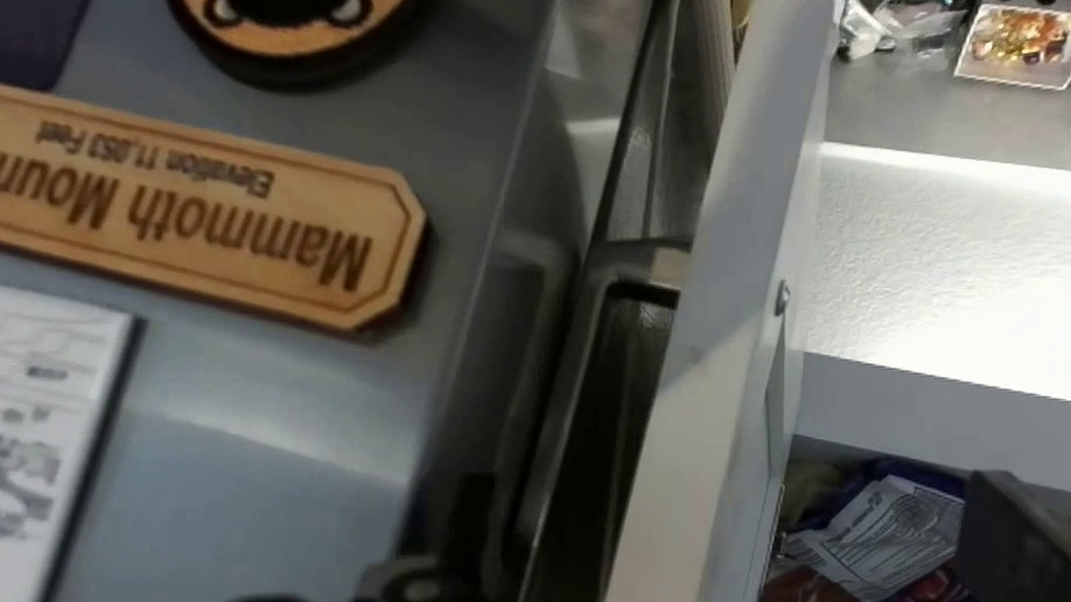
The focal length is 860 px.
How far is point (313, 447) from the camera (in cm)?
15.5
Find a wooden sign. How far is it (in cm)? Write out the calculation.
Position in the image: (261, 226)
Opposite edges: (130, 278), (164, 123)
Span in the image = sqrt((164 - 130)^2 + (278 - 123)^2) = 159 px
True span: about 3.1 cm
Distance from the camera = focal length * true span / span in the image = 860 * 3.1 / 159 = 16.8 cm
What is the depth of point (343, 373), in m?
0.157
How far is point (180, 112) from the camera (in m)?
0.172
